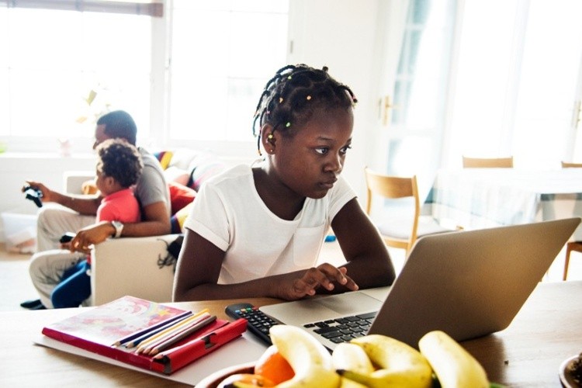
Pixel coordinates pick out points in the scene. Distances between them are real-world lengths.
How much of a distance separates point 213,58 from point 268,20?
1.68 feet

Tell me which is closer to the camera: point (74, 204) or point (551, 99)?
point (74, 204)

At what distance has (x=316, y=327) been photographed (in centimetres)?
90

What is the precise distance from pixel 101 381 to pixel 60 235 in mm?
2231

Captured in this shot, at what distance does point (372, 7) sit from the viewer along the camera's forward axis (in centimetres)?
433

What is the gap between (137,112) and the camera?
432 centimetres

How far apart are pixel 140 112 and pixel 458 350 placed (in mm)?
4108

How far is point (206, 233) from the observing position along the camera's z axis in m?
1.23

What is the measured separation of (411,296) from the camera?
2.39 ft

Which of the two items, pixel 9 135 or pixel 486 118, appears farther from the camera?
pixel 486 118

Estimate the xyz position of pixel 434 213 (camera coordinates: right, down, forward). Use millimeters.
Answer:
(788, 108, 3080)

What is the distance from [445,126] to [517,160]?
1.11 metres

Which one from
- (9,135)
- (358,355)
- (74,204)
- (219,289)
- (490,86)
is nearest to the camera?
(358,355)

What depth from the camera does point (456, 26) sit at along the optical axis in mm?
4367

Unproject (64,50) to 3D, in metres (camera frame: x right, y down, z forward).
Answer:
(-1.67, -1.06, 4.14)

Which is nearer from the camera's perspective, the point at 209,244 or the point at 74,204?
the point at 209,244

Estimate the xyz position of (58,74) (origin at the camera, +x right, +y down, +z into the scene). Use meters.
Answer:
(-1.72, -0.89, 4.16)

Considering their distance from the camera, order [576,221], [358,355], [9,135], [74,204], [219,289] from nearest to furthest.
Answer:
1. [358,355]
2. [576,221]
3. [219,289]
4. [74,204]
5. [9,135]

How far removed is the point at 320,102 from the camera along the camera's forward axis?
125 cm

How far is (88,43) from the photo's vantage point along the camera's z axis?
4.16 m

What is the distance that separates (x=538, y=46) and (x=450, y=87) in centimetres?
122

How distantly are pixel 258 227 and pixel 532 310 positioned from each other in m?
0.61

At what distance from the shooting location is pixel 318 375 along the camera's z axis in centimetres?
46
